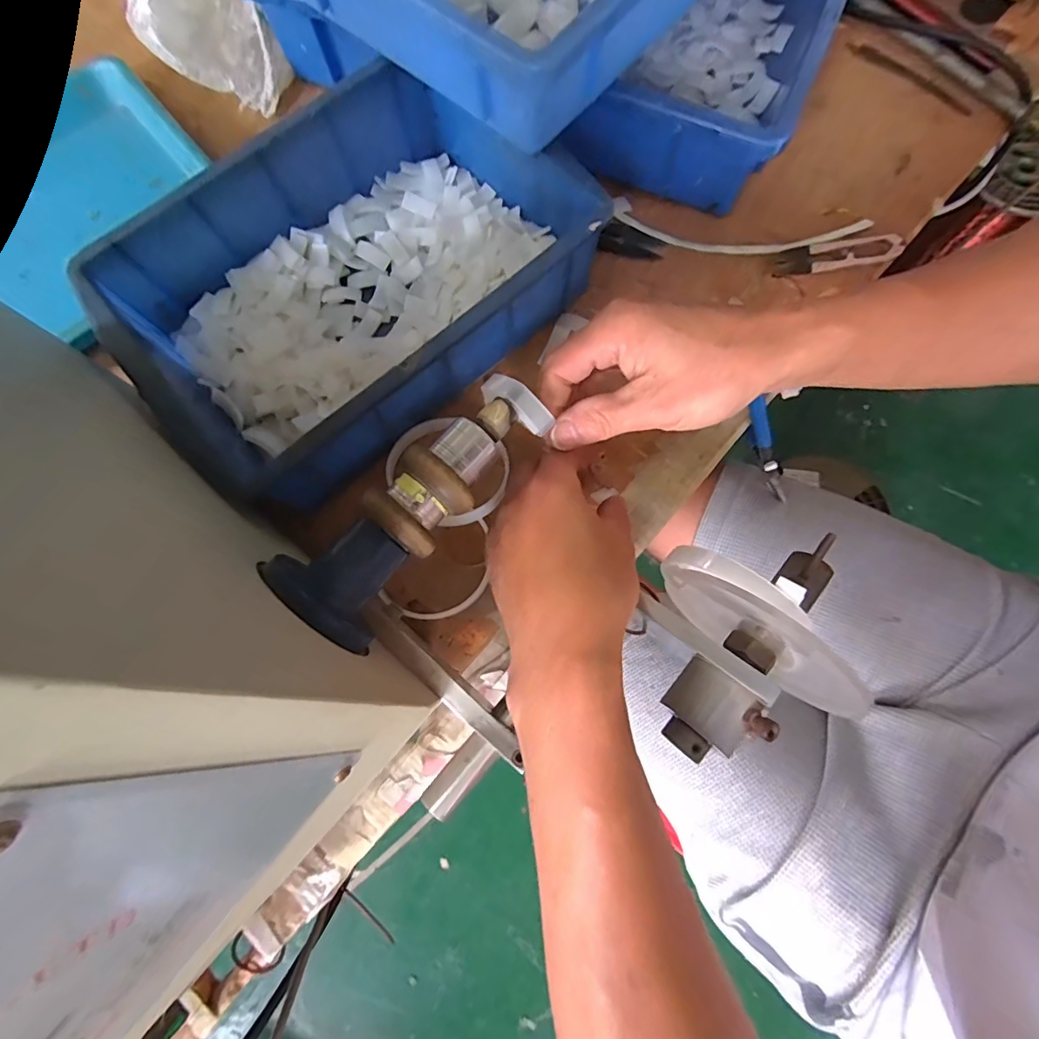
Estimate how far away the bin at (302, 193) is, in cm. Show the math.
Edges: (172, 442), (572, 157)
Real size ≈ 33.6 cm
Size in pixels = √((572 − 172)² + (442 − 157)²) = 491 px
Focal length ≈ 490 px
Depth = focal length × real size / size in pixels = 490 × 33.6 / 491 = 33.5 cm
